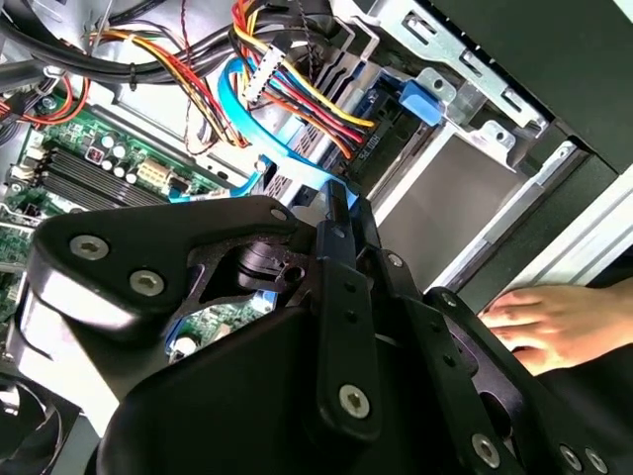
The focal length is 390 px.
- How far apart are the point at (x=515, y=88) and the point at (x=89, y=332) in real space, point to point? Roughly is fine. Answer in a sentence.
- Taking depth into account, the point at (x=515, y=88) and the point at (x=89, y=332) are 6 inches apart.
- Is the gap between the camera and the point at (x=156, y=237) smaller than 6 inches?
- Yes.
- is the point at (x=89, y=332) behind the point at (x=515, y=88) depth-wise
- No.
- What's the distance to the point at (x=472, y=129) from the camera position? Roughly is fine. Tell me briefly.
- The depth of the point at (x=472, y=129) is 6 inches.
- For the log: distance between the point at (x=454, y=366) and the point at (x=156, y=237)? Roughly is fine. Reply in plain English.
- Straight-line distance, the point at (x=454, y=366) to the point at (x=156, y=237): 3 inches.
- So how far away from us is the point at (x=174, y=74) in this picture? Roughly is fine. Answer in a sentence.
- The image puts the point at (x=174, y=74) at a depth of 8 inches.
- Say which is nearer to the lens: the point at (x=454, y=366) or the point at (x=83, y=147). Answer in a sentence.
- For the point at (x=454, y=366) versus the point at (x=83, y=147), closer to the camera is the point at (x=454, y=366).
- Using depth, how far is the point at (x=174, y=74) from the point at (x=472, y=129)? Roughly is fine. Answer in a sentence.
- The segment joining the point at (x=174, y=74) and the point at (x=472, y=129) has a length of 6 inches.
